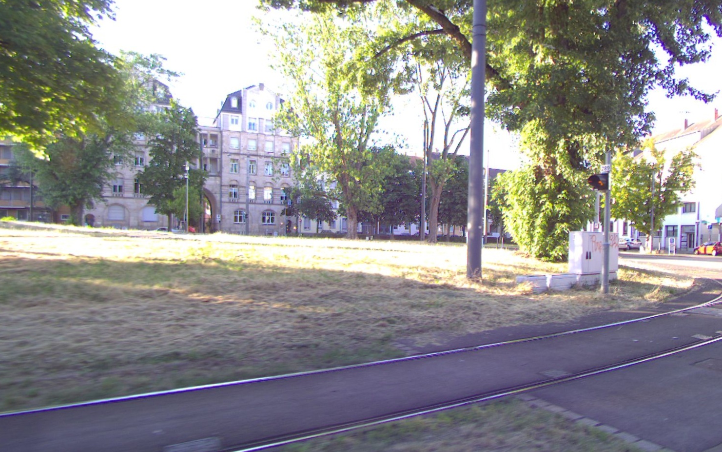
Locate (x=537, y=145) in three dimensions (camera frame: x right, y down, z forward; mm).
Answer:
(5654, -2465, 15172)

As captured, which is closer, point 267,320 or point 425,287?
point 267,320

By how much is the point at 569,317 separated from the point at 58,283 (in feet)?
27.8

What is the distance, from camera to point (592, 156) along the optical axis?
13933mm

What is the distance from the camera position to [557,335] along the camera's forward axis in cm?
682

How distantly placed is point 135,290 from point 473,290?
6070 millimetres

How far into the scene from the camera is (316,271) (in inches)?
412

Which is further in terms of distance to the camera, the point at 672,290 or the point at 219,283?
the point at 672,290

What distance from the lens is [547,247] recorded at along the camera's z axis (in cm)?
1602

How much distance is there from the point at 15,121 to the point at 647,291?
52.0 ft

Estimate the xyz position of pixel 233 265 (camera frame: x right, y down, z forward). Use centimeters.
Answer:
(-284, 85, 1091)

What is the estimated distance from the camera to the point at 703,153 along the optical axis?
56979 millimetres

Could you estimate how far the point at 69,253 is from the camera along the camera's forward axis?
12.3 metres

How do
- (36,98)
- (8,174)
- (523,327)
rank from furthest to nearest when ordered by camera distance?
(8,174)
(36,98)
(523,327)

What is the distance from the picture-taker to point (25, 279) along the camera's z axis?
827 cm

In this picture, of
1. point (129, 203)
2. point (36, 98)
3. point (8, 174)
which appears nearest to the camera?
point (36, 98)

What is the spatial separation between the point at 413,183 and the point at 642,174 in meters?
27.5

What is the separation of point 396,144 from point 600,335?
38.1m

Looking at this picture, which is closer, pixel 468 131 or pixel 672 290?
pixel 468 131

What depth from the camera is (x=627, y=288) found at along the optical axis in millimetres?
11993

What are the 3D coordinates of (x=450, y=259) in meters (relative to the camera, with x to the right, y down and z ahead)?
(2.57, 0.92, 13.63)

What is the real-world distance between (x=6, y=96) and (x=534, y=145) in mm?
14371

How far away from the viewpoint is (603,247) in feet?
35.5
